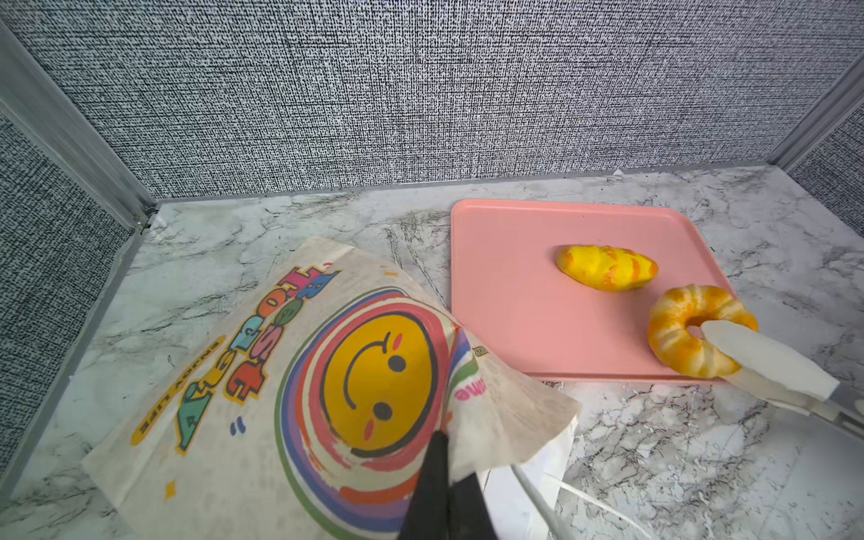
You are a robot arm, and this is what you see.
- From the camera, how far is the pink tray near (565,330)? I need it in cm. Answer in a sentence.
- The distance between the lens and the pink tray near (565,330) is 36.7 centimetres.
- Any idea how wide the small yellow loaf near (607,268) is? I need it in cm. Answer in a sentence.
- The span of the small yellow loaf near (607,268) from edge to edge is 5.4 centimetres.
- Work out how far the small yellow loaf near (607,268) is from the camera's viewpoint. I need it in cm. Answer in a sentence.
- The small yellow loaf near (607,268) appears at a camera distance of 37.7 centimetres.
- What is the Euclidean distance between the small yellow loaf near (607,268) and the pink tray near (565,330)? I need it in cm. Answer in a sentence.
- In the real scene, the small yellow loaf near (607,268) and the pink tray near (565,330) are separated by 9.1 centimetres, point to point.
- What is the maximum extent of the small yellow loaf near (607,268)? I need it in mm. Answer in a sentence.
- The span of the small yellow loaf near (607,268) along its longest direction is 122 millimetres.
